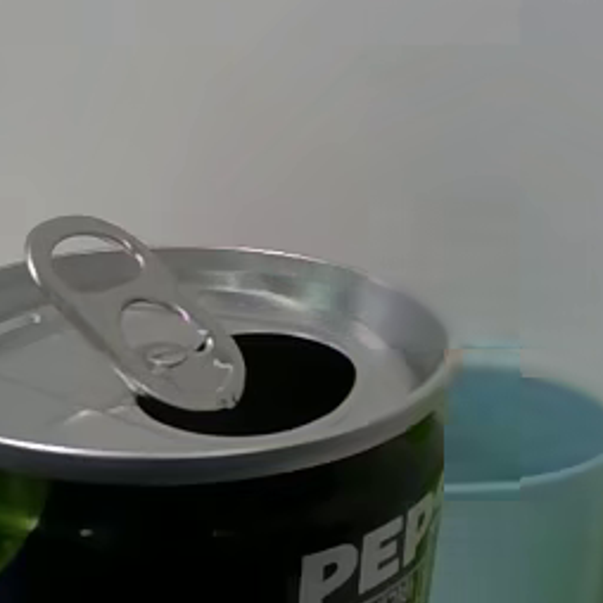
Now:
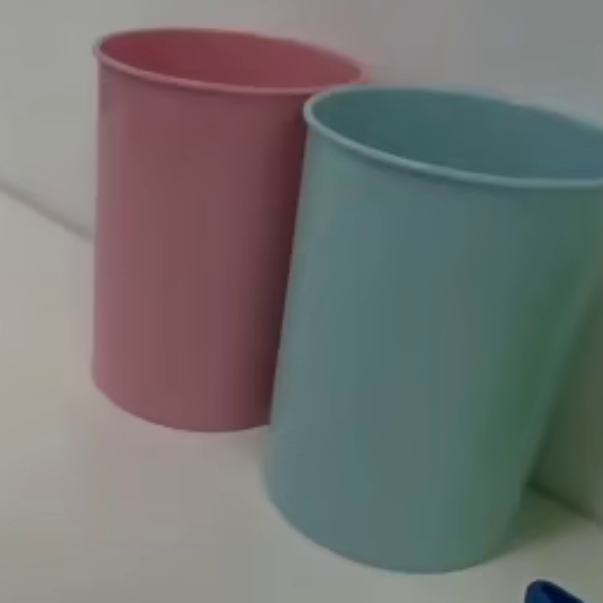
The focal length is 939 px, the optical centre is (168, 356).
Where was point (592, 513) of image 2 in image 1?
out of view
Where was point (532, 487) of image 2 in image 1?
out of view
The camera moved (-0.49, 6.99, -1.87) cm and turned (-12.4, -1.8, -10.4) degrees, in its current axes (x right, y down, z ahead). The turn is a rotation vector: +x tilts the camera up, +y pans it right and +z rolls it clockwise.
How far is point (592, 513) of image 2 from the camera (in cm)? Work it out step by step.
Same point in image 1: out of view, so can't triangulate
Depth ~ 55.5 cm
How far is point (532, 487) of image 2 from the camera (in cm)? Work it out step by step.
Same point in image 1: out of view, so can't triangulate
Depth ~ 57.4 cm
